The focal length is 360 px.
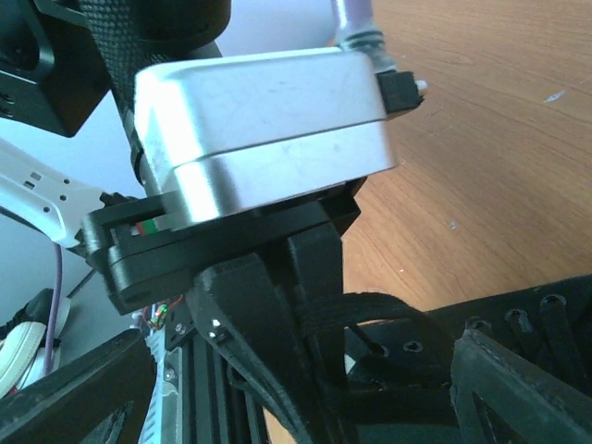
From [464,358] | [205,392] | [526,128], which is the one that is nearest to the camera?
[464,358]

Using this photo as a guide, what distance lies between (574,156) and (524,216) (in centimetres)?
5.1

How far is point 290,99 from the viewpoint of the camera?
0.199 feet

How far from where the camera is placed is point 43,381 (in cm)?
6.4

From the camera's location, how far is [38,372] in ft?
2.040

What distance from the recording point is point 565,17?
29.9 centimetres

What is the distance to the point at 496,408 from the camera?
2.87 inches

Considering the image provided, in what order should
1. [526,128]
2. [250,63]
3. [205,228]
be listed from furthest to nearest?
[526,128] → [205,228] → [250,63]

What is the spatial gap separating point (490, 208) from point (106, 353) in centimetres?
25.2

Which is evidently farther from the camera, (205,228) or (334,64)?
(205,228)

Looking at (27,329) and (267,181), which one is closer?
(267,181)

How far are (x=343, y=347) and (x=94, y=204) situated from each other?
14.13 inches

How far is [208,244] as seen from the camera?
106mm

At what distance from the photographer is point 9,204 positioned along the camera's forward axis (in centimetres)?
34.1

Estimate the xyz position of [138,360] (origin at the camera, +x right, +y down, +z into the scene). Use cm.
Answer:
(-3.8, 3.3, 8.5)

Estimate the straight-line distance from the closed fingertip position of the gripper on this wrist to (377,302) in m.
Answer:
0.032

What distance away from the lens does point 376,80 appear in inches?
2.65

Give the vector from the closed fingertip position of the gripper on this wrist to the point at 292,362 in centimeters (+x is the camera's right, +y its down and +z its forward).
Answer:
(-0.2, 0.8, 1.3)

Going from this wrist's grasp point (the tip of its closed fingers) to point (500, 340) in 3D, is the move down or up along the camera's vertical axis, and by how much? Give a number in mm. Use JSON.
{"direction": "down", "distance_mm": 21}

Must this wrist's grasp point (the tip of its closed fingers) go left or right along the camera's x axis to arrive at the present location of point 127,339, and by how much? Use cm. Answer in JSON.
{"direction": "left", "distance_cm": 4.0}

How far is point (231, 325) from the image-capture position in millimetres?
103

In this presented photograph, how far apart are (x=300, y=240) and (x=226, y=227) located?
0.024 metres

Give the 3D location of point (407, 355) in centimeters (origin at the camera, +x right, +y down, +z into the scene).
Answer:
(5.5, 6.6, 17.8)

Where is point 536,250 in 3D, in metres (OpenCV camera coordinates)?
(0.145, 0.017, 0.217)

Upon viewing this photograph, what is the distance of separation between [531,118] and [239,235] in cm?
26.3

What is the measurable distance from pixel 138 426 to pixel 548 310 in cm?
16.3

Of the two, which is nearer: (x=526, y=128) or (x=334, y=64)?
(x=334, y=64)
